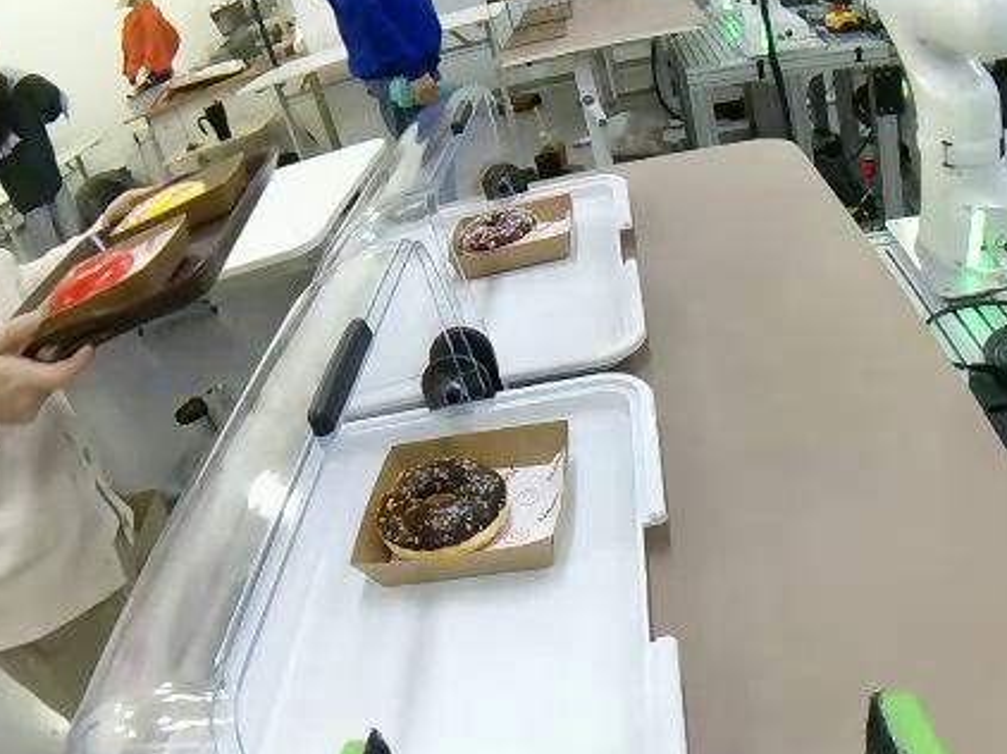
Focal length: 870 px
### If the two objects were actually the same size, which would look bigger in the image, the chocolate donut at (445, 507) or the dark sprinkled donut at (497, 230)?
the chocolate donut

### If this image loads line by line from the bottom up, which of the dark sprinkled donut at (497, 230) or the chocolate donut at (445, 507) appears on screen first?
the chocolate donut

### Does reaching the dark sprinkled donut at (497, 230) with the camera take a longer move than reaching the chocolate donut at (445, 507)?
yes

